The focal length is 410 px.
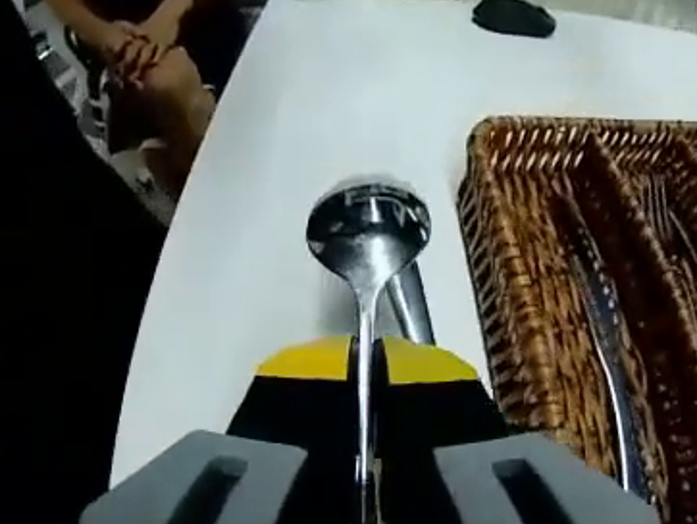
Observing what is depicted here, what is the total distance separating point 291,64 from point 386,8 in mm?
167

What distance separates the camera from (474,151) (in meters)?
0.203

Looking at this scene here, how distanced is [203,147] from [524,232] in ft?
0.751

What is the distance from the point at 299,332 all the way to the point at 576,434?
0.145 metres

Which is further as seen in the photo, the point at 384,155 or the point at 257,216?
the point at 384,155

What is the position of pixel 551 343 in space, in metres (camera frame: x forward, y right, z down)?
(0.187, 0.101, 0.046)

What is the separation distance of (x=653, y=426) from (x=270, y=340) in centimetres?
20.1

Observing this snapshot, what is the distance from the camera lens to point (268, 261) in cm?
22.6

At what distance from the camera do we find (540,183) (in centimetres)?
24.6

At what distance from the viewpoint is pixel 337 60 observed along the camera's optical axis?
344 mm

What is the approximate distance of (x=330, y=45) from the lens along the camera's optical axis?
0.360 metres

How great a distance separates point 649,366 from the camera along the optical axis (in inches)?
6.50

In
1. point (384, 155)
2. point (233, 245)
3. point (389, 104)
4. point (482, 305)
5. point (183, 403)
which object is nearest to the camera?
point (183, 403)

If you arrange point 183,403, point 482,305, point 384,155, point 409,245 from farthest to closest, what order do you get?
point 384,155 > point 482,305 > point 183,403 > point 409,245

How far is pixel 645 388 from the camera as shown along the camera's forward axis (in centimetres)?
16.5

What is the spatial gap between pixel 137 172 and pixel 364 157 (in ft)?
1.804

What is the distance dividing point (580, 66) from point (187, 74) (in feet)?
1.704

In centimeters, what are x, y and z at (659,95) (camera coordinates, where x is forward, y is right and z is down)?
(31.5, 33.4, -15.5)

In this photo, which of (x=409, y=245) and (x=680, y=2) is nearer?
(x=409, y=245)

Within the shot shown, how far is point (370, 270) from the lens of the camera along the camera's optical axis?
137mm

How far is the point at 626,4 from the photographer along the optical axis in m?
2.363

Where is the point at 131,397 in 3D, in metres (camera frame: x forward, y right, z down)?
(0.180, -0.108, 0.075)

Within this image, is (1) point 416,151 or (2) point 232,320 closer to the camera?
(2) point 232,320
